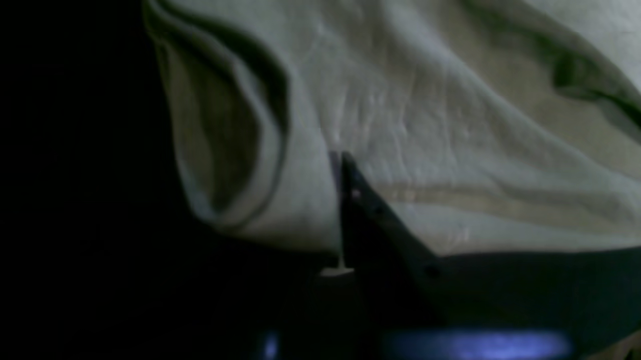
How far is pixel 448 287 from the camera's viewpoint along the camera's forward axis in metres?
0.057

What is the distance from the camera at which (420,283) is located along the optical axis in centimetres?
5.8

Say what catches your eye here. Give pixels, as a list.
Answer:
- T-shirt [425,125]

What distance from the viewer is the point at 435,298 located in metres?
0.054

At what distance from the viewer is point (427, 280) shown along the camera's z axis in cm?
5.9

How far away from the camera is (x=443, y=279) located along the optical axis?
0.194 ft

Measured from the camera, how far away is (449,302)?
54 mm

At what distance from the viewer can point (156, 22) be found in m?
0.098
